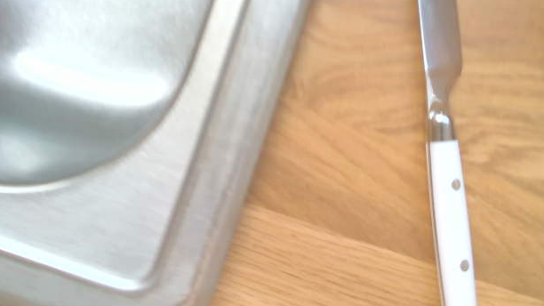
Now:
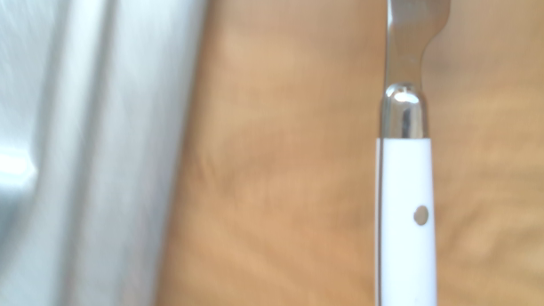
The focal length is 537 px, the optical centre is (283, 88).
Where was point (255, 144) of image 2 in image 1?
[334, 78]
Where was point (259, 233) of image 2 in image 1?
[330, 138]
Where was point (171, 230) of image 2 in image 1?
[272, 130]
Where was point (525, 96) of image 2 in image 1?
[520, 62]
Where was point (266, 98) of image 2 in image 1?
[344, 48]
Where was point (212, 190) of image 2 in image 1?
[301, 106]
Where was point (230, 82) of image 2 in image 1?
[321, 34]
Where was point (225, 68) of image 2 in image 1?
[318, 24]
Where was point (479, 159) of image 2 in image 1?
[485, 102]
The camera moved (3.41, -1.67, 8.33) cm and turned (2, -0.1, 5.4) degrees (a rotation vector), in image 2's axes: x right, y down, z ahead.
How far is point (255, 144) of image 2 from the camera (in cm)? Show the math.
Same point in image 1: (334, 78)
Lens distortion: small
Corrected for the turn = (334, 78) rotated by (-2, 0.1, -5.4) degrees = (335, 92)
Parallax in x = 335 - 255 = 80 px
Pixels from centre = 335 - 283 = 52 px
Depth = (focal length * move right - pixels from centre * move ahead) / parallax = (537 * 3.41 - 52 * 8.33) / 80 = (1831.17 - 433.16) / 80 = 1398.01 / 80 = 17.5 cm
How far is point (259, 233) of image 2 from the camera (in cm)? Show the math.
Same point in image 1: (330, 138)
Lens distortion: small
Corrected for the turn = (330, 138) rotated by (-2, 0.1, -5.4) degrees = (337, 152)
Parallax in y = 152 - 233 = -81 px
Pixels from centre = 152 - 88 = 64 px
Depth = (focal length * move down - pixels from centre * move ahead) / parallax = (537 * (-1.67) - 64 * 8.33) / (-81) = (-896.79 - 533.12) / (-81) = -1429.91 / (-81) = 17.7 cm
